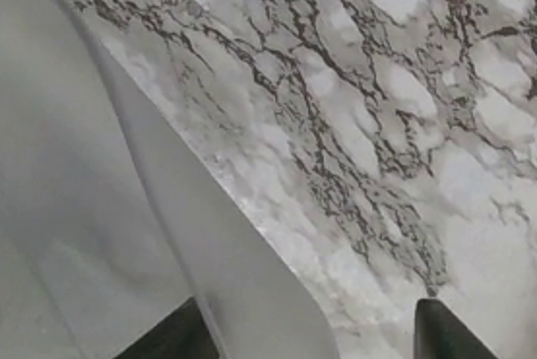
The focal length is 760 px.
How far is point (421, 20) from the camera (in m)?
0.22
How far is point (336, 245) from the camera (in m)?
0.21
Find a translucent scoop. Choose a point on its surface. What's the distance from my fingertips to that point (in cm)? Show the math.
Where the fingertips would meet: at (315, 315), depth ≈ 14.9 cm
Translucent scoop: at (125, 224), depth ≈ 17.9 cm
Ahead = object depth − fingertip depth = 17.9 − 14.9 = 3.0 cm
Right of the fingertips ≈ -4.6 cm
Down from the fingertips ≈ -1.8 cm
Straight-line distance = √(ahead² + right² + down²) = √(3.0² + (-4.6)² + (-1.8)²) = 5.8 cm
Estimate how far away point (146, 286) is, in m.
0.18
